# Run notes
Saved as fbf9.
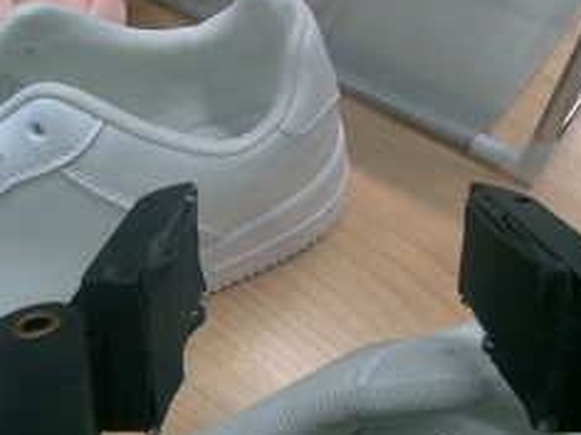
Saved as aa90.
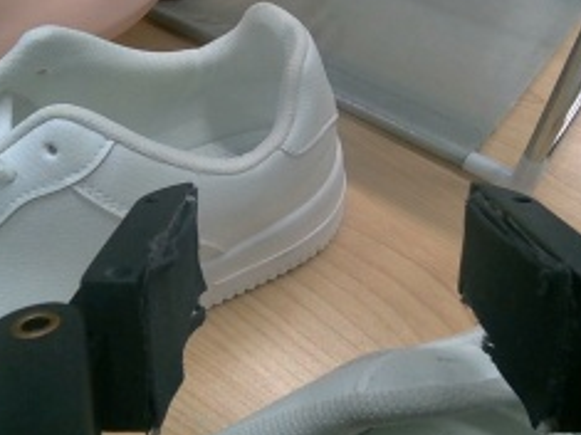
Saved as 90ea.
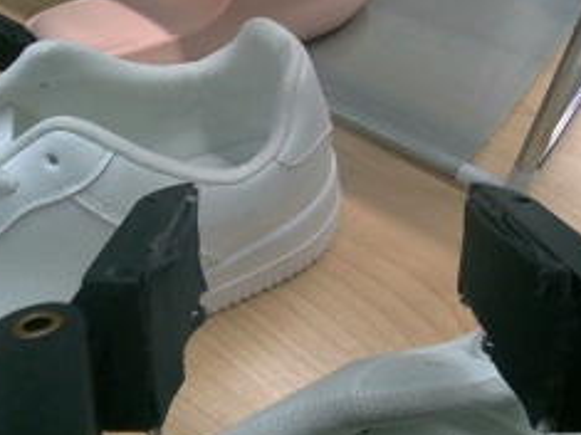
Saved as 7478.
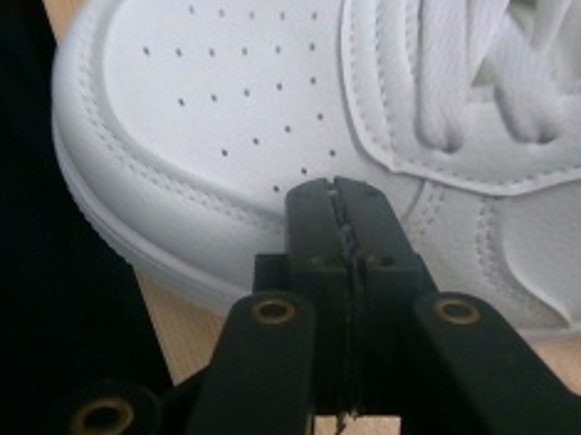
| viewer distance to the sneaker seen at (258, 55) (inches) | 4.5 |
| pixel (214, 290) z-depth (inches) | 4.7 |
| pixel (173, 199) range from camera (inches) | 4.5 |
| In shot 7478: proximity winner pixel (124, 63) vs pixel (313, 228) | pixel (313, 228) |
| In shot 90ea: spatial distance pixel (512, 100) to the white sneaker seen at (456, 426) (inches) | 9.5 |
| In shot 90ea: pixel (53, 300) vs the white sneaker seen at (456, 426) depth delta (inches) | 1.5 |
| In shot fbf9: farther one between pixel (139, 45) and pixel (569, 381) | pixel (139, 45) |
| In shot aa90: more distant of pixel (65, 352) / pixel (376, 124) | pixel (376, 124) |
